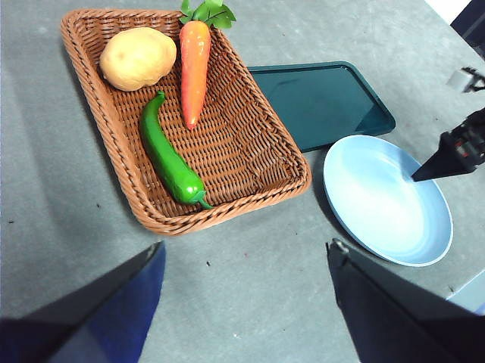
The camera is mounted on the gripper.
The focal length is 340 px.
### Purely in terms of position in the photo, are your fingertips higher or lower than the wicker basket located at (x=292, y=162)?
Lower.

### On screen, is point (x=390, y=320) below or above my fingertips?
Below.

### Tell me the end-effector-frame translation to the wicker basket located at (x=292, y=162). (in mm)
Right 49 millimeters, then down 44 millimeters, then forward 256 millimeters.

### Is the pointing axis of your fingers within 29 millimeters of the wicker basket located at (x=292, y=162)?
No.

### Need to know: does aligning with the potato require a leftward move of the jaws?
Yes.

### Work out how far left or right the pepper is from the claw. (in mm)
Left 82 millimeters.

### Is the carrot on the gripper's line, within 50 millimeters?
No.

